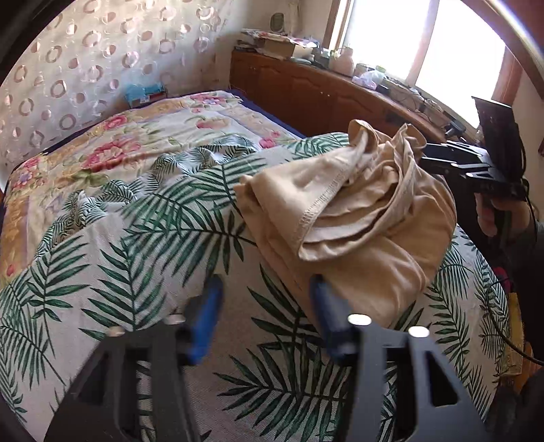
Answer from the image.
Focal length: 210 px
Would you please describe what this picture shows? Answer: A tan piece of fabric lies bunched up on a bed with a leaf-patterned sheet, with dark gripper jaws in the foreground, another dark gripper device held by a hand at the right, and a wooden cabinet topped with various items in the background.
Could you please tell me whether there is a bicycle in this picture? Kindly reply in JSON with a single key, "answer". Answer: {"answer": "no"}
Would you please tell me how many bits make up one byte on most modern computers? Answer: Eight bits
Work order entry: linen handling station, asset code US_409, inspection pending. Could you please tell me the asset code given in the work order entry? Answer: The asset code is US_409.
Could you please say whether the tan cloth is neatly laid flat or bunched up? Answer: Bunched up
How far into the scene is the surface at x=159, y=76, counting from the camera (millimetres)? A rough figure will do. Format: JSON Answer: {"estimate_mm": 1203}
